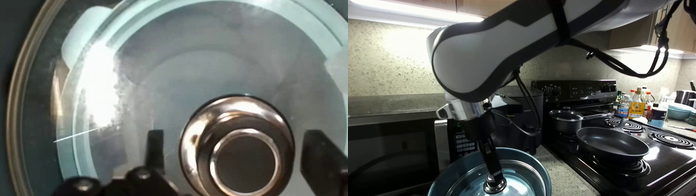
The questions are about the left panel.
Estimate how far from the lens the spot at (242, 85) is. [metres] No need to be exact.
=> 0.24 metres
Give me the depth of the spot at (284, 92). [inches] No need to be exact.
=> 10 inches
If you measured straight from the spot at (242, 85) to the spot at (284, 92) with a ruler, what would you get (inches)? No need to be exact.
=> 1 inch
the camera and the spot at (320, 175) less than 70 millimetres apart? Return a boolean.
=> false
